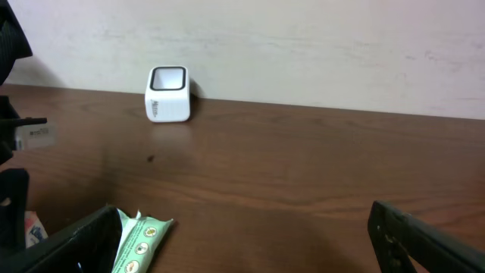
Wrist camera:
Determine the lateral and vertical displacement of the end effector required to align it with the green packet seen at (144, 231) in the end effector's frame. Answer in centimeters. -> To line the gripper up with the green packet seen at (144, 231) in its own frame, it should move 9.9 centimeters to the left and 12.2 centimeters down.
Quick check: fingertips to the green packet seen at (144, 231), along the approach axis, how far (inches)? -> Estimated 4.5 inches.
